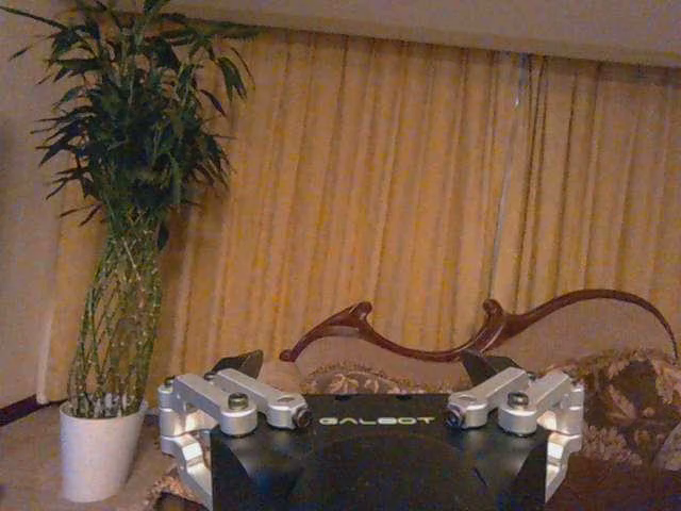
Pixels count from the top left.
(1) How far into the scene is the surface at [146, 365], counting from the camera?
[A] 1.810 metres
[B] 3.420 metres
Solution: A
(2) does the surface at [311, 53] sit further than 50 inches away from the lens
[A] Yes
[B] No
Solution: A
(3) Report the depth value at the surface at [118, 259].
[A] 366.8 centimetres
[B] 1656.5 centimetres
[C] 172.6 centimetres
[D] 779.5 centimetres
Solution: C
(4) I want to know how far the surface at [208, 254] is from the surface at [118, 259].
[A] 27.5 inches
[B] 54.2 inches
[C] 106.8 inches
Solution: A
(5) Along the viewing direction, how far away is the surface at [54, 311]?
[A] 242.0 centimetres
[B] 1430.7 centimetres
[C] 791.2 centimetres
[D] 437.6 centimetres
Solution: A
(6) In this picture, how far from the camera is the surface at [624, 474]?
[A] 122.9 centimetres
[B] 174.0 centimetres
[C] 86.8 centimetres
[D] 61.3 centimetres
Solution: D
